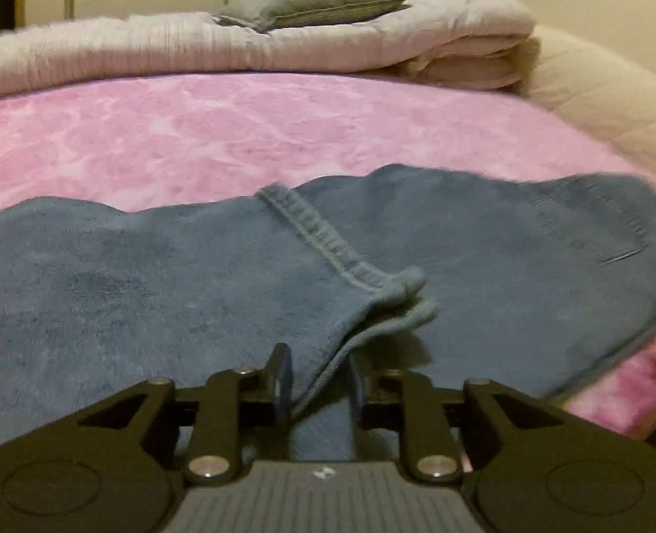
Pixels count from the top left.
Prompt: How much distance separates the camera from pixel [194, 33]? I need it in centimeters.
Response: 55.7 cm

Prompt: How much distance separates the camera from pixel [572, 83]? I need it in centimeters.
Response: 75.6 cm

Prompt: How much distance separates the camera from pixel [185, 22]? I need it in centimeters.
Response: 56.1 cm

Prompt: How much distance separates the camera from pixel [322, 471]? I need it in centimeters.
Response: 6.0 cm

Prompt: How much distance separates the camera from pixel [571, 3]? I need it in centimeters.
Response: 85.9 cm

